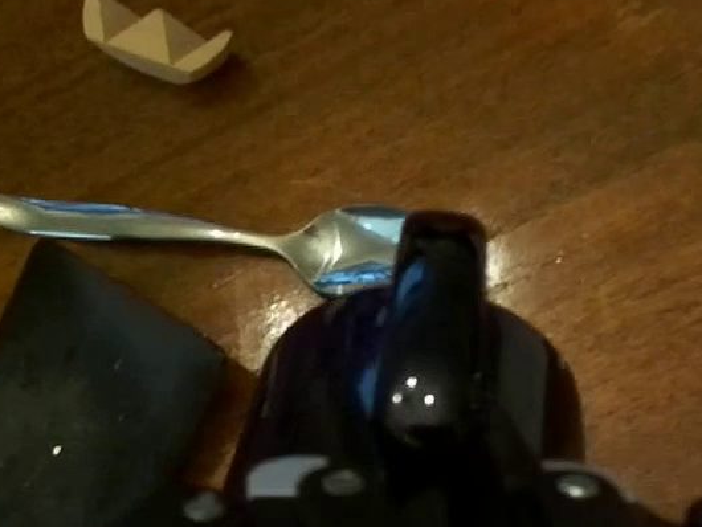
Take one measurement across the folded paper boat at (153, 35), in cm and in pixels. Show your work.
Real size ≈ 2.8 cm
Edge pixels: (141, 72), (162, 9)
Size in pixels = √((162 − 141)² + (72 − 9)²) = 66 px
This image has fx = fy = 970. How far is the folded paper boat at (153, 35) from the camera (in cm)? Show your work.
Depth = focal length × real size ÷ size in pixels = 970 × 2.8 ÷ 66 = 41.2 cm
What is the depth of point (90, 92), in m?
0.448
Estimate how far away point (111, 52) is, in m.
0.434
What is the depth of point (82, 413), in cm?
39.2
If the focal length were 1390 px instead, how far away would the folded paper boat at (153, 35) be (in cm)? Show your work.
Depth = focal length × real size ÷ size in pixels = 1390 × 2.8 ÷ 66 = 59.0 cm
